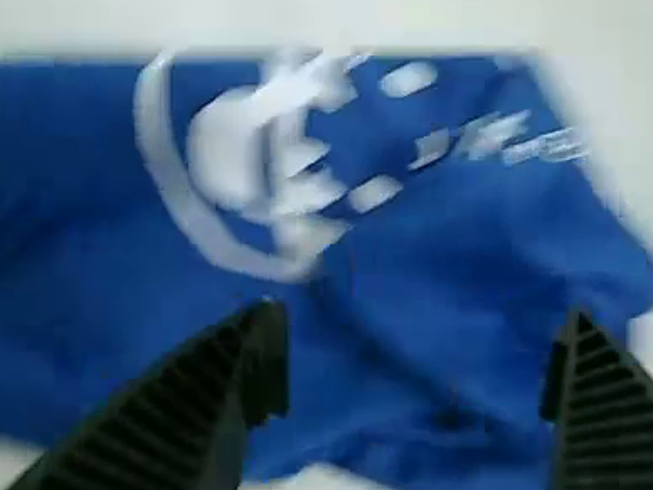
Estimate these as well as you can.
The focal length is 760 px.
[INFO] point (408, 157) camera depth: 262 mm.
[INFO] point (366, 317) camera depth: 263 mm.
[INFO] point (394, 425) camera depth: 273 mm.
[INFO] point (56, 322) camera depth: 289 mm.
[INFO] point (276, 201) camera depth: 272 mm.
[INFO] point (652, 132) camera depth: 254 mm.
